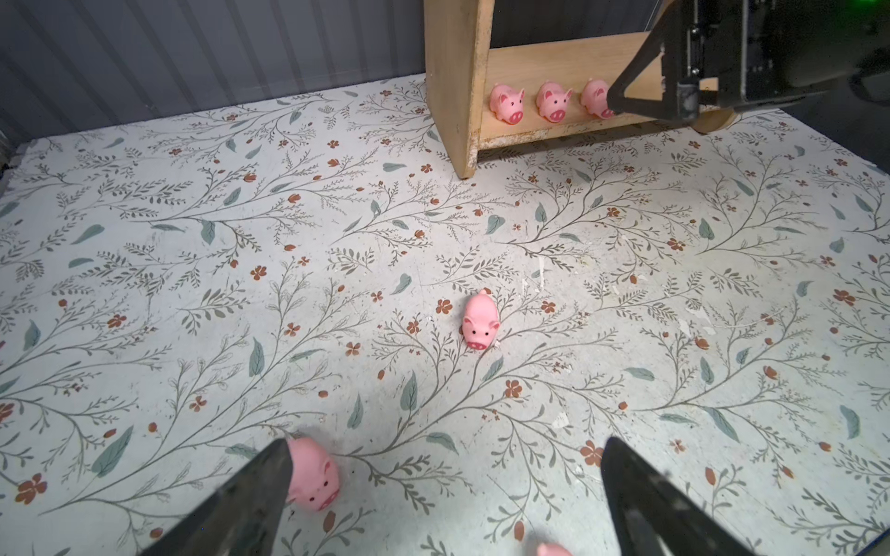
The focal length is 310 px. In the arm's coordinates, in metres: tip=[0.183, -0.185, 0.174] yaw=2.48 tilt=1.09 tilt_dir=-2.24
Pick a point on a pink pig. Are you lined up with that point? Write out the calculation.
Pink pig: pixel (313, 491)
Spot straight below the gripper: (438, 493)
Offset right in the image: about -0.083 m
Offset up in the image: about 0.001 m
Image right, in the arm's axes = (cos(yaw), sin(yaw)) = (cos(2.48), sin(2.48)) = (-0.789, 0.614)
Image up, in the arm's axes = (-sin(yaw), cos(yaw)) = (-0.614, -0.789)
Move = offset right * image right + offset up * image up = -0.083 * (-0.789, 0.614) + 0.001 * (-0.614, -0.789) = (0.065, -0.052) m
Goal = tip + move = (0.183, -0.185) + (0.065, -0.052) = (0.248, -0.237) m
Length of the move = sqrt(0.065^2 + (-0.052)^2) = 0.083 m
Lined up (within 0.02 m)? 0.083 >= 0.02, so no
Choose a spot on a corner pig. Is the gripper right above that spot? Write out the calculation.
Corner pig: pixel (505, 103)
Spot straight below the gripper: (438, 493)
Offset right in the image: about 0.074 m
Offset up in the image: about 0.336 m
Image right, in the arm's axes = (cos(yaw), sin(yaw)) = (cos(2.48), sin(2.48)) = (-0.789, 0.614)
Image up, in the arm's axes = (-sin(yaw), cos(yaw)) = (-0.614, -0.789)
Move = offset right * image right + offset up * image up = 0.074 * (-0.789, 0.614) + 0.336 * (-0.614, -0.789) = (-0.265, -0.220) m
Goal = tip + move = (0.183, -0.185) + (-0.265, -0.220) = (-0.082, -0.405) m
Length of the move = sqrt((-0.265)^2 + (-0.220)^2) = 0.344 m
Lined up (within 0.02 m)? 0.344 >= 0.02, so no
